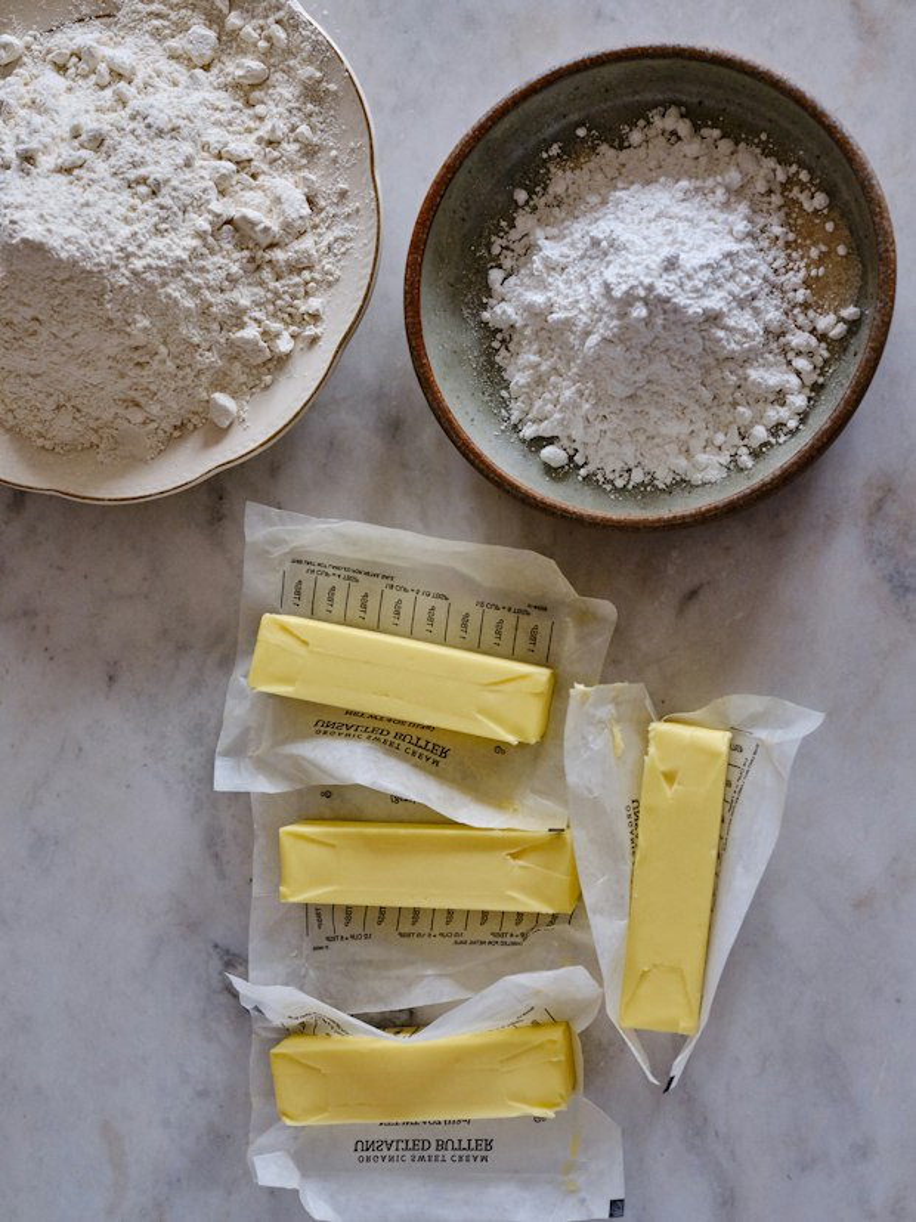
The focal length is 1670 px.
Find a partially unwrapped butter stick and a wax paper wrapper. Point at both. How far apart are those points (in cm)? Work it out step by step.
Partially unwrapped butter stick: pixel (674, 842), depth ≈ 65.1 cm
Wax paper wrapper: pixel (619, 804), depth ≈ 66.8 cm
Gap in the image plane ≈ 2.4 cm
Depth gap = 66.8 − 65.1 = 1.7 cm
Total distance = √(gap in the image plane² + depth gap²) = √(2.4² + 1.7²) = 2.9 cm
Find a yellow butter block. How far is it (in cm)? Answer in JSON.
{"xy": [674, 878], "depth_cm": 65.2}
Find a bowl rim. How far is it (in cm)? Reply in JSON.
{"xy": [816, 438], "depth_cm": 61.6}
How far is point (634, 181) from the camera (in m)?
0.641
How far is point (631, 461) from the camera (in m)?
0.648
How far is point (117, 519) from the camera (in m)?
0.714
